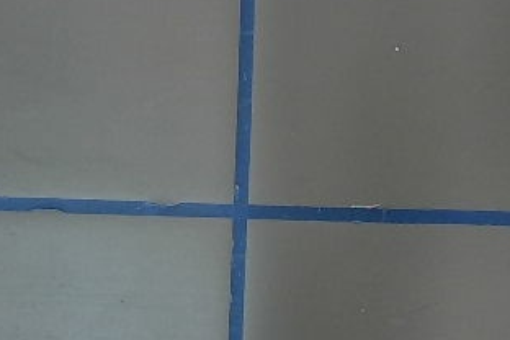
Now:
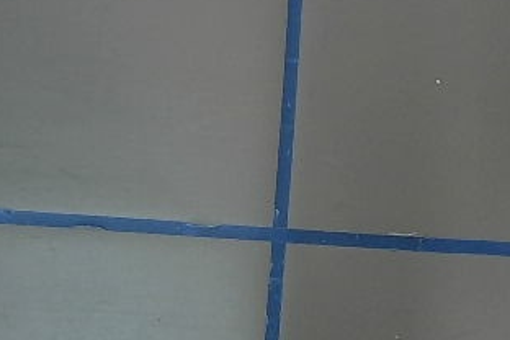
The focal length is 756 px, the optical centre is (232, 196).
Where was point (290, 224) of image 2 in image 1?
[250, 200]
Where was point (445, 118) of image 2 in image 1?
[405, 86]
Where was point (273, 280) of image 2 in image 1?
[236, 257]
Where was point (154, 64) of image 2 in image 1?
[107, 42]
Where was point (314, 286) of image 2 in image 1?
[278, 262]
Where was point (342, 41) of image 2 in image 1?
[298, 11]
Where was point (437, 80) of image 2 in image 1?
[396, 48]
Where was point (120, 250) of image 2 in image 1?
[79, 233]
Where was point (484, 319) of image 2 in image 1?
[451, 289]
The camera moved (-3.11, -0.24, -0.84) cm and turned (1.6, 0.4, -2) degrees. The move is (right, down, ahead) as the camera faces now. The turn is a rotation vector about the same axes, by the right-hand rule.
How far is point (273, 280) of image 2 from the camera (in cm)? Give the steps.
Match in image 1: (236, 257)
Lens distortion: small
Without the rotation = (236, 257) rotated by (-1.6, -0.4, 2) degrees = (228, 278)
Disparity in x = 228 - 273 = -45 px
Pixels from centre = 228 - 232 = -4 px
Depth = (focal length · move right - pixels from centre · move ahead) / disparity = (756 · (-3.11) - (-4) · (-0.84)) / (-45) = (-2351.16 - 3.36) / (-45) = -2354.52 / (-45) = 52.3 cm
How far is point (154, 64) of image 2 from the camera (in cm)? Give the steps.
Match in image 1: (107, 42)
Lens distortion: small
Without the rotation = (107, 42) rotated by (-1.6, -0.4, 2) degrees = (107, 59)
Disparity in x = 107 - 154 = -47 px
Pixels from centre = 107 - 232 = -125 px
Depth = (focal length · move right - pixels from centre · move ahead) / disparity = (756 · (-3.11) - (-125) · (-0.84)) / (-47) = (-2351.16 - 105) / (-47) = -2456.16 / (-47) = 52.3 cm
